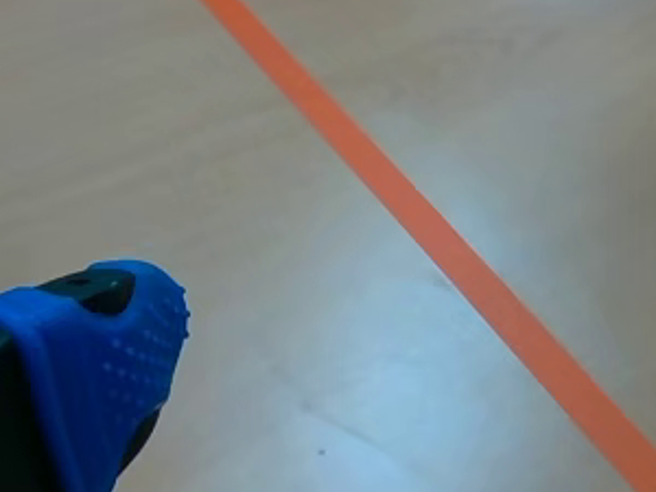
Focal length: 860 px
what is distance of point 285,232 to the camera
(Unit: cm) It's about 39.6 cm away.
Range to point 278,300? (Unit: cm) 37.3 cm from the camera.
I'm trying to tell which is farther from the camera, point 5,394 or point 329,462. I think point 329,462.
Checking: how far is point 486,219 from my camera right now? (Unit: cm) About 39.9 cm from the camera.
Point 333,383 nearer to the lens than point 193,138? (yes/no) yes
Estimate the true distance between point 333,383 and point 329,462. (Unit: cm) It comes to 3.4 cm.
